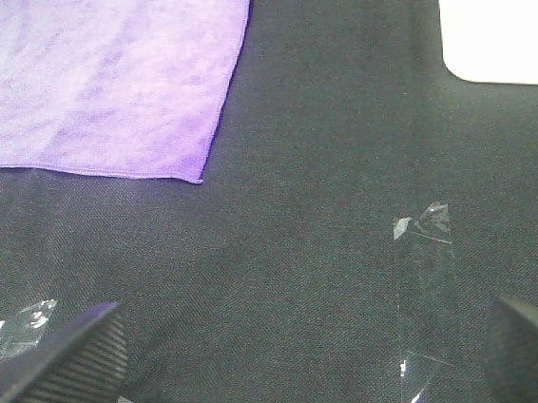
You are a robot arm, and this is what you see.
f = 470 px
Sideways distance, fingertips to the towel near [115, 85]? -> left 17.8 centimeters
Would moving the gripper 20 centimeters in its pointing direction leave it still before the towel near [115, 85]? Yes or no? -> yes
